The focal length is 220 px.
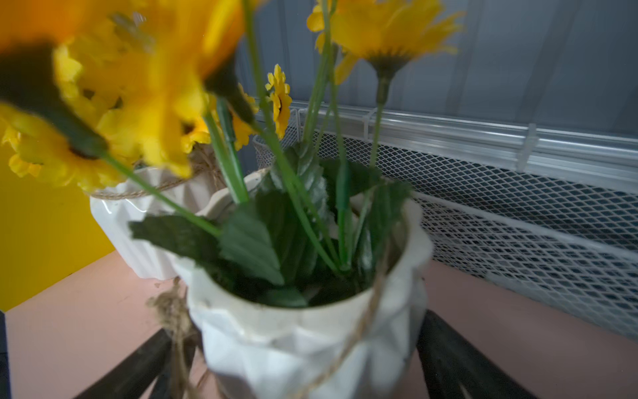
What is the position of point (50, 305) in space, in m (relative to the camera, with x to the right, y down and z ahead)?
(-0.176, 0.070, 0.152)

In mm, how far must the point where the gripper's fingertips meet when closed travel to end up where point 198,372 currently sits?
70

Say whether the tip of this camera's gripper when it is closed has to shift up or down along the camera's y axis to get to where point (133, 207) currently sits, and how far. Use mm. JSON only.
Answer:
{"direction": "up", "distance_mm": 44}

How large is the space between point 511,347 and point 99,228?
28.5 cm

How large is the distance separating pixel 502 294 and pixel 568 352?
1.25 inches

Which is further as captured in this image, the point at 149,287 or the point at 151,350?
the point at 149,287

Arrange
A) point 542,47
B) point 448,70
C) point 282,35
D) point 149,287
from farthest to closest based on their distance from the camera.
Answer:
1. point 282,35
2. point 448,70
3. point 542,47
4. point 149,287

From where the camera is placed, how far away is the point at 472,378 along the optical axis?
63 mm

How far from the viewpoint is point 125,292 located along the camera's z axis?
6.13 inches

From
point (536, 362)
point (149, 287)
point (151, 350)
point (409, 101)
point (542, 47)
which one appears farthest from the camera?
point (409, 101)

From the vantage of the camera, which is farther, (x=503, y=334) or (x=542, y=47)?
(x=542, y=47)

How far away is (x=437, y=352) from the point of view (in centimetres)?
7.9

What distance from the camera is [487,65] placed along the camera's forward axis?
21.2 cm

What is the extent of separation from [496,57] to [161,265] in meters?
0.324

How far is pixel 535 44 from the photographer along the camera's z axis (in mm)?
188

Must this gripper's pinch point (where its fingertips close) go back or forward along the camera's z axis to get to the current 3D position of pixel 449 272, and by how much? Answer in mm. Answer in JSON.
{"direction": "forward", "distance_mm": 54}

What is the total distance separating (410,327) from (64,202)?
0.233m

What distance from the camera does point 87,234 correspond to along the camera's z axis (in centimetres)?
17.8

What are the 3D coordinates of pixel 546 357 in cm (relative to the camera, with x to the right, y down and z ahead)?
(11.3, 7.2, 10.7)

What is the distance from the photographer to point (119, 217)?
0.448ft

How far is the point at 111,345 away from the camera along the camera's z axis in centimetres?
12.6

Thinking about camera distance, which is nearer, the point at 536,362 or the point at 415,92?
the point at 536,362

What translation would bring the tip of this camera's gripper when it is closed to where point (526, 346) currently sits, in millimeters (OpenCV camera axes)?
(107, 19, 16)

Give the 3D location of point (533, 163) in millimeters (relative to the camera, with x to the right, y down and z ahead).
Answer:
(182, -24, 181)

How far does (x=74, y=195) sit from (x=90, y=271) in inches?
2.21

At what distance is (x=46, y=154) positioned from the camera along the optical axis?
0.275 feet

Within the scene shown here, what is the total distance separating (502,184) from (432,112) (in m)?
0.104
